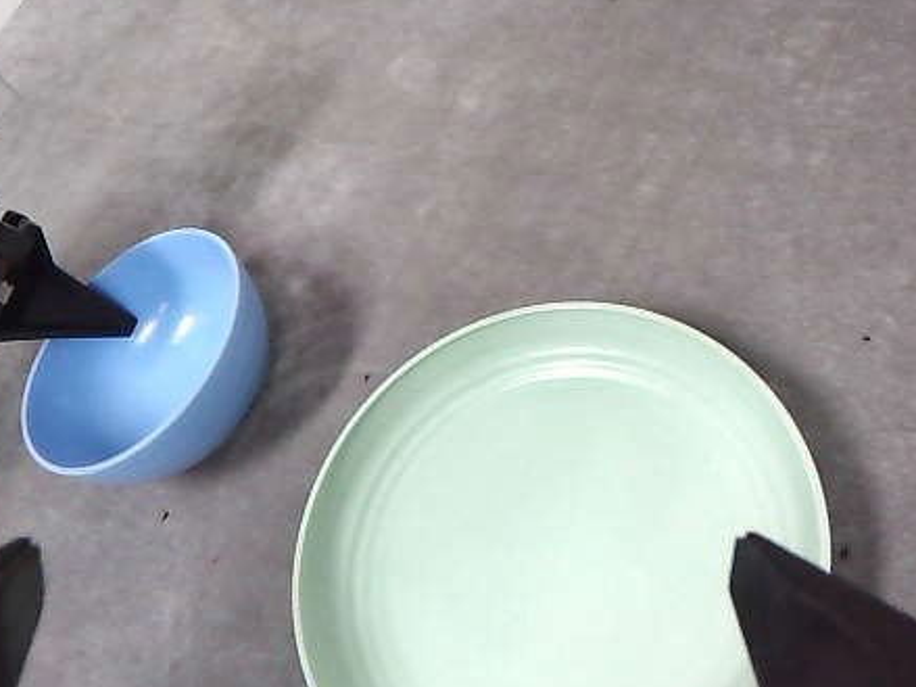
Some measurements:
Q1. Should the end effector go left or right so it's aligned with the plate at column 558, row 560?
Options: right | left
A1. right

Q2. What about the bowl at column 151, row 364, within 800mm of the jaw tips?
Options: No | Yes
A2. Yes

Q3. Tool tip moves 80mm along its heading. Still short of the plate at column 558, row 560 afterwards?
Options: Yes | No
A3. Yes

